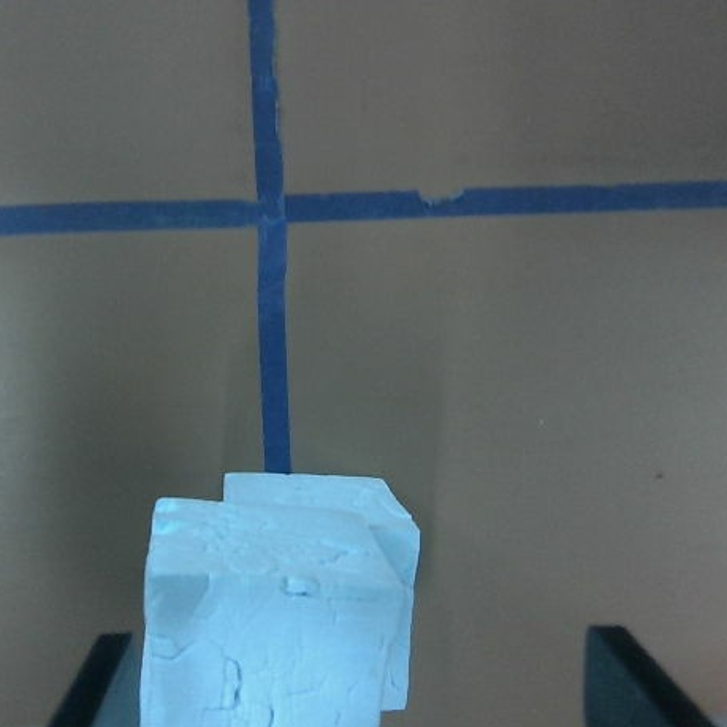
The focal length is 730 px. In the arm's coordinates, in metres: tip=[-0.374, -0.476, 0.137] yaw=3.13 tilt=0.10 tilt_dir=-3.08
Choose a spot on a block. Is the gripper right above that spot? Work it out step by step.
Block: at (271, 602)
Going straight down, the gripper lands at: (331, 583)
Error right in the image ~ -0.016 m
Error up in the image ~ -0.004 m
Image right, in the arm's axes = (cos(yaw), sin(yaw)) = (cos(3.13), sin(3.13)) = (-1.000, 0.012)
Image up, in the arm's axes = (-sin(yaw), cos(yaw)) = (-0.012, -1.000)
Move = error right * image right + error up * image up = -0.016 * (-1.000, 0.012) + (-0.004) * (-0.012, -1.000) = (0.016, 0.004) m
New position = tip + move = (-0.374, -0.476) + (0.016, 0.004) = (-0.358, -0.472) m
Length of the move = sqrt(0.016**2 + 0.004**2) = 0.016 m
Lined up (within 0.02 m)? 0.016 < 0.02, so yes
